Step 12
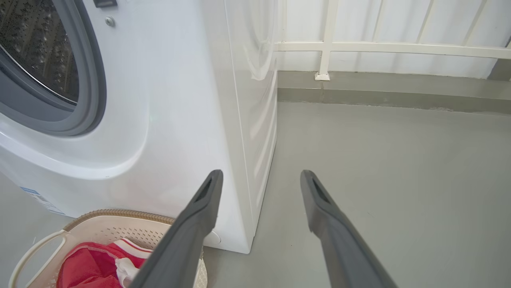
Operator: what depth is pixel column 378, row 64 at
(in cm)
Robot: 106.3cm
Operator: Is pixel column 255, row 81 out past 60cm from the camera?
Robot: no
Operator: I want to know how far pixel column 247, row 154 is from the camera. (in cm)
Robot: 32.3cm
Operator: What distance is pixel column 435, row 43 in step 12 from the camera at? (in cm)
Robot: 93.1cm
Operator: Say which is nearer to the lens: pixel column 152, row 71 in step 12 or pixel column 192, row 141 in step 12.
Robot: pixel column 152, row 71 in step 12
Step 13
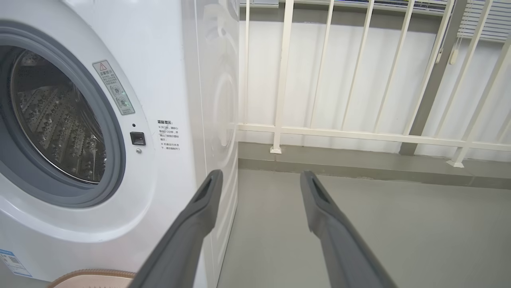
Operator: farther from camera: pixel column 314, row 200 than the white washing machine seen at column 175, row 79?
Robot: no
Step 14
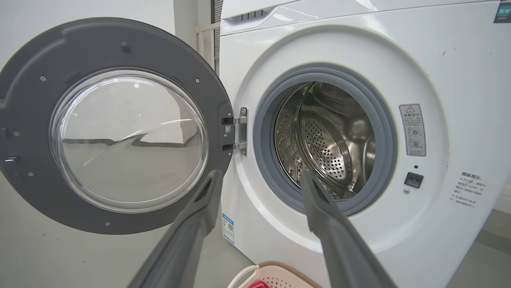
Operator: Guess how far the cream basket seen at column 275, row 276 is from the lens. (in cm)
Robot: 54.7cm
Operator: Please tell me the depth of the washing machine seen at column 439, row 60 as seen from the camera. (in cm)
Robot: 25.0cm
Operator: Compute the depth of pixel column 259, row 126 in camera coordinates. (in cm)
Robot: 53.0cm
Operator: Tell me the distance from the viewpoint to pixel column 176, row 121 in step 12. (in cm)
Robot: 21.9cm
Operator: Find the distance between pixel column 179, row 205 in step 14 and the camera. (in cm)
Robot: 52.1cm
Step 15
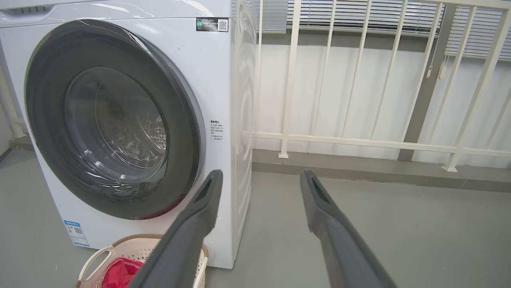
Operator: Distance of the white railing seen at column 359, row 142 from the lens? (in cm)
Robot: 136.1cm
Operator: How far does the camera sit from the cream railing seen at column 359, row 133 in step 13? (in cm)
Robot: 121.7cm
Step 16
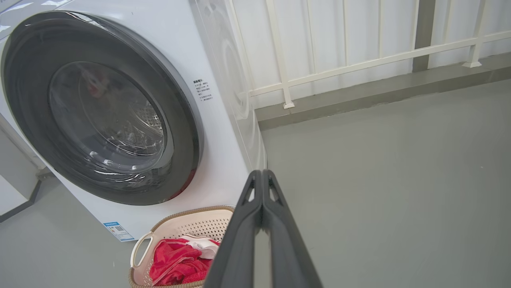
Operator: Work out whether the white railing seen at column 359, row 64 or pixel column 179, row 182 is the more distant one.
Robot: the white railing seen at column 359, row 64
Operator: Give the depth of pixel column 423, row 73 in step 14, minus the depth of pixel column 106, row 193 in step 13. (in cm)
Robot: -11.2cm
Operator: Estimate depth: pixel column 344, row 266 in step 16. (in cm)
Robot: 51.2cm
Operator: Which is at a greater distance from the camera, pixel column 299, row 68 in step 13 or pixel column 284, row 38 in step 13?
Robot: pixel column 299, row 68 in step 13
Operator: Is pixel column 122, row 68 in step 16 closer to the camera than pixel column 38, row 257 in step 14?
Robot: yes
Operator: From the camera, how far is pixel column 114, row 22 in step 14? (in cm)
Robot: 34.1cm
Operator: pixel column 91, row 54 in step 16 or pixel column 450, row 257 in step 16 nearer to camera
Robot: pixel column 91, row 54 in step 16
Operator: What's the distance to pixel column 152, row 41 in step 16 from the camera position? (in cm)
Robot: 38.6cm
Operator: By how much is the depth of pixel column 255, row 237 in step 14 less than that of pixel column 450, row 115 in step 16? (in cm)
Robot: 29.4cm
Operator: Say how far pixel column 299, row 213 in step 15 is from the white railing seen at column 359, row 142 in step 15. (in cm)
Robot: 75.5cm
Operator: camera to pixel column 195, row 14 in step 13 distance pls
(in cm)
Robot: 26.3cm
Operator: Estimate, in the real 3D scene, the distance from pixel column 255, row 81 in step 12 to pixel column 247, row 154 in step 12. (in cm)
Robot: 12.8cm
